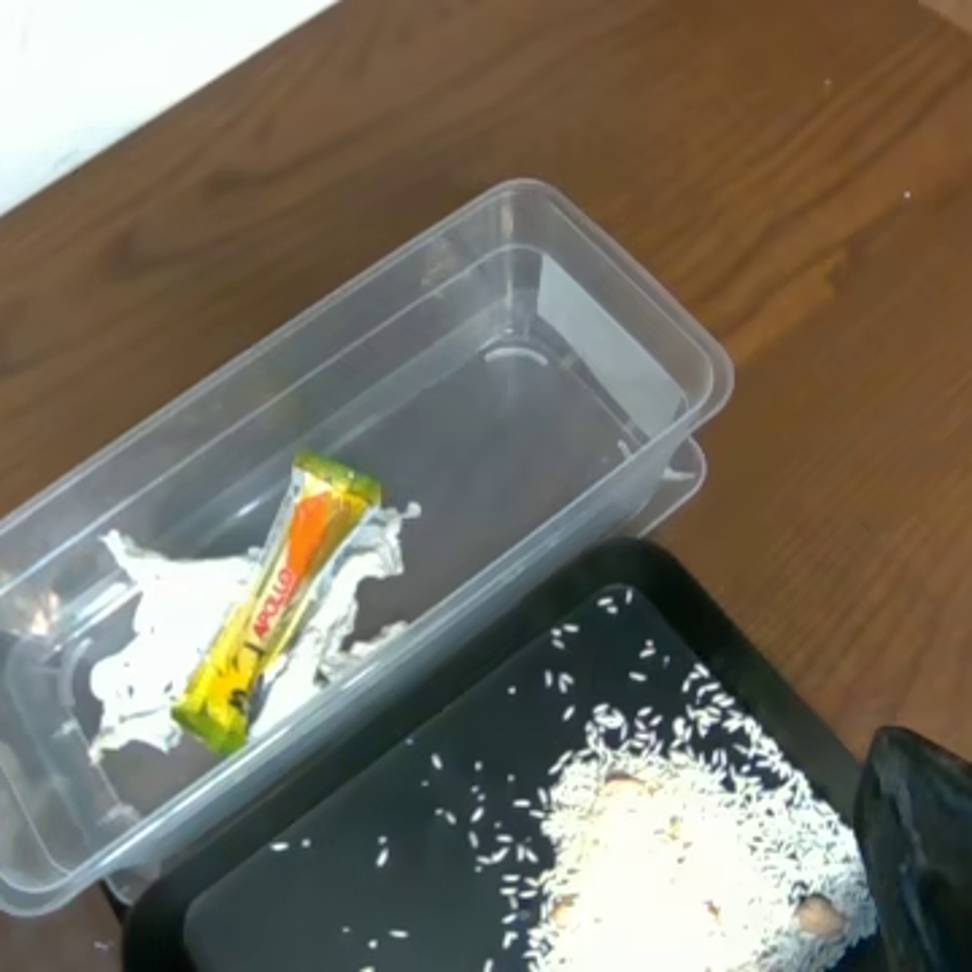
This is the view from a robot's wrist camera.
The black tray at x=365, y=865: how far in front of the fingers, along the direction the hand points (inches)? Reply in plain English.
The approach depth from the fingertips to the black tray at x=365, y=865 is about 7.7 in.
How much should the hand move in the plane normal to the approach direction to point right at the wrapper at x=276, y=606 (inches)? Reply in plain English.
The in-plane displacement from the gripper axis to the wrapper at x=276, y=606 amounts to 2.5 in left and 5.5 in down.
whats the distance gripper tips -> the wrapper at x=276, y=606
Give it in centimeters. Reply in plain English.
Measured from the fingertips, the wrapper at x=276, y=606 is 30.0 cm away.
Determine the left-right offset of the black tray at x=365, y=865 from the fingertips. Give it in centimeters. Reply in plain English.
To be in line with the black tray at x=365, y=865, the fingertips should slide 2.2 cm left.
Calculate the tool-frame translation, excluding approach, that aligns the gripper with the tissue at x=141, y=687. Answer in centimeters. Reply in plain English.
In the end effector's frame, pointing the fingers straight at the tissue at x=141, y=687 calls for a shift of 12.5 cm left and 17.7 cm down.
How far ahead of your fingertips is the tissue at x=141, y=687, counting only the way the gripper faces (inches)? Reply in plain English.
The approach-axis offset between the TCP and the tissue at x=141, y=687 is 9.8 in.
